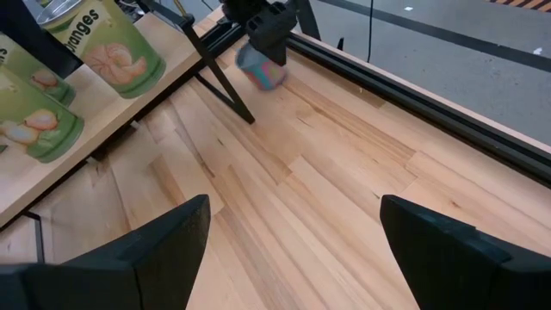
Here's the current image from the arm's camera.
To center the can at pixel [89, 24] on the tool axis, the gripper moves 0.179m left and 0.080m up.
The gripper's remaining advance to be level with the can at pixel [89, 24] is 0.184m.
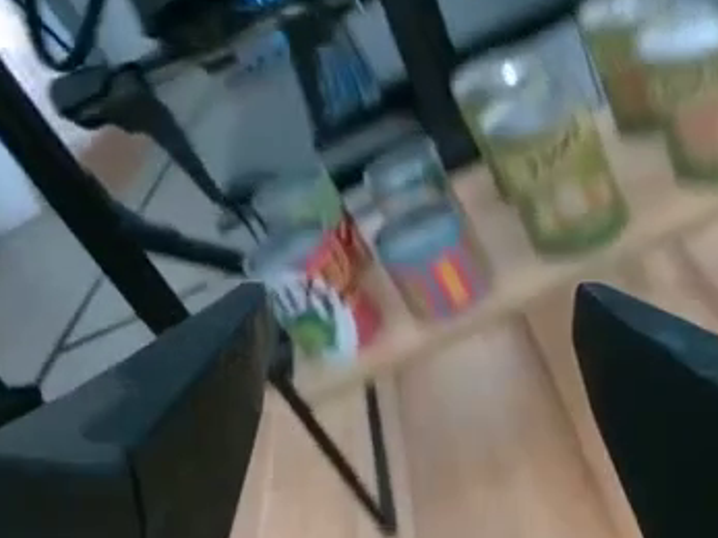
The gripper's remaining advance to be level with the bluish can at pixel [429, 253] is 0.291m.
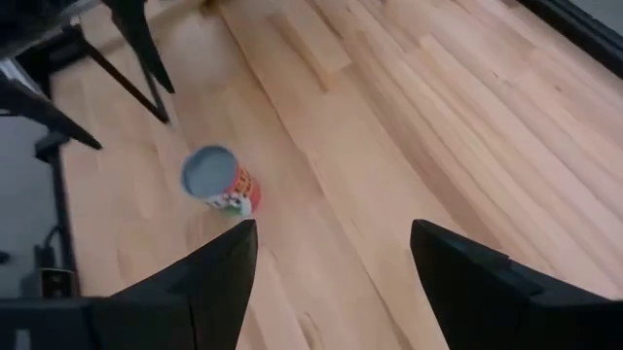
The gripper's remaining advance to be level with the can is 0.216m.
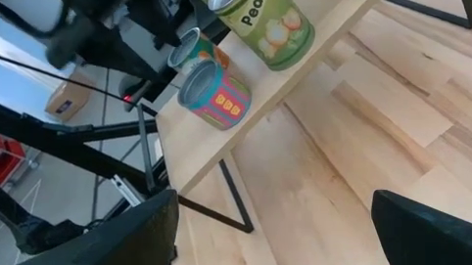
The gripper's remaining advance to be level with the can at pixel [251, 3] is 0.229m.
